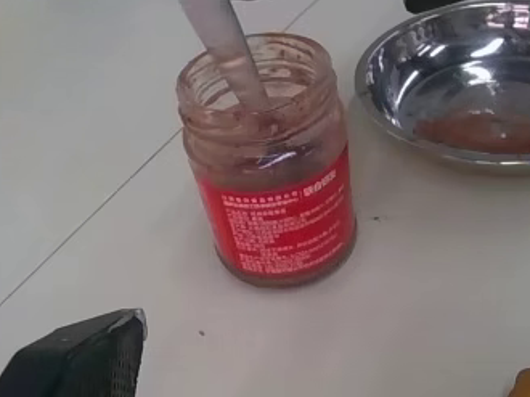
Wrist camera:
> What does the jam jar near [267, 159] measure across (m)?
0.054 metres
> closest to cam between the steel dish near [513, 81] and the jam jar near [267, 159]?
the jam jar
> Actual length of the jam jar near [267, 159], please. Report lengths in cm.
9.1 centimetres
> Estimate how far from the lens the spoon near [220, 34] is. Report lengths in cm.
19.3 centimetres
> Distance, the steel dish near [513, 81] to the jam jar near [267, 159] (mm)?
178 millimetres
